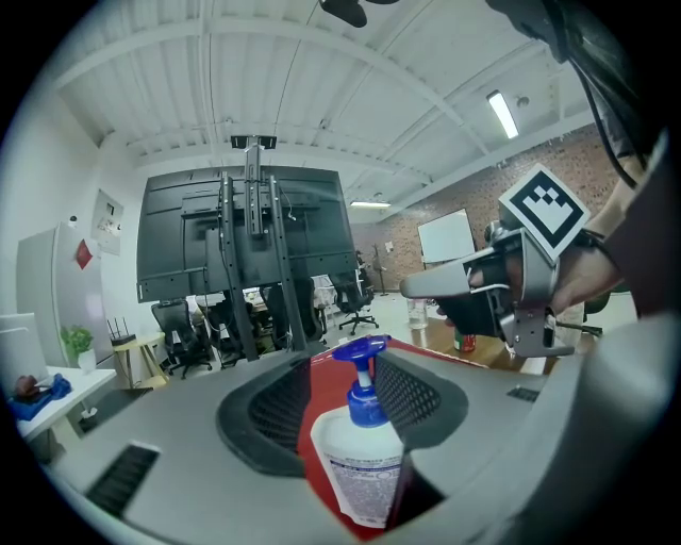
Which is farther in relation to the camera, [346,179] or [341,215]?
[346,179]

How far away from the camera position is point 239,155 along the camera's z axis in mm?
2166

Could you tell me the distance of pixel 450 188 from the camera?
3.765 meters

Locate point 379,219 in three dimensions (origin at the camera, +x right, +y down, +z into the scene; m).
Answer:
(1.632, -2.084, 6.190)

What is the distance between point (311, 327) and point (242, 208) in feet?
4.664

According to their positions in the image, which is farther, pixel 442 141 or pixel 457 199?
pixel 457 199

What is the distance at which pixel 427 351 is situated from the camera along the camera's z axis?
0.396 m

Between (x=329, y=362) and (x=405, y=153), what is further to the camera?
(x=405, y=153)

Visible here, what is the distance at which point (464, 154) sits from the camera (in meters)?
2.947

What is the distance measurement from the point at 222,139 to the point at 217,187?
2.131 metres

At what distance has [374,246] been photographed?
611.1 centimetres

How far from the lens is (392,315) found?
11.171 ft

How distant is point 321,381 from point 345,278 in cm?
271.0

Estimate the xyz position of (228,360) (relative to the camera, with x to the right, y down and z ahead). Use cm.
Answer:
(-175.0, 141.0, 207.6)

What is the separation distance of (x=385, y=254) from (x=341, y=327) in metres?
4.020

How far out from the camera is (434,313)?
2957 mm

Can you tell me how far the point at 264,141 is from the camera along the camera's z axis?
86.0 cm

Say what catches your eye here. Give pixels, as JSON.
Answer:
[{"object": "bottle", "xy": [362, 458]}]
